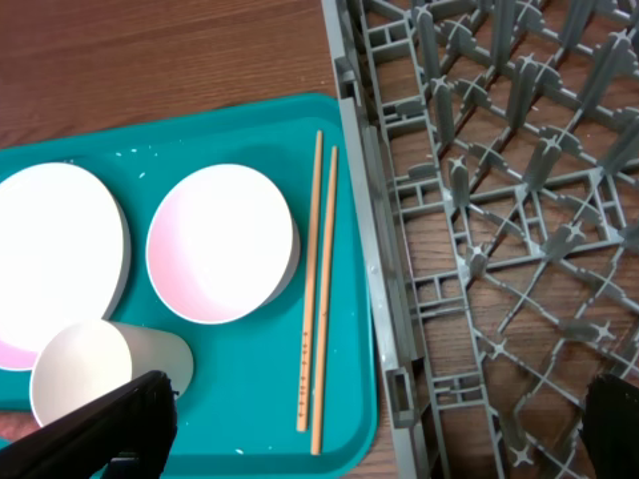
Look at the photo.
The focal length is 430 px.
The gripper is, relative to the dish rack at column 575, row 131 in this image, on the left.
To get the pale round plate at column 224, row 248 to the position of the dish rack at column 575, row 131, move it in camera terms 27.9 cm to the right, 9.0 cm up and 3.0 cm back.
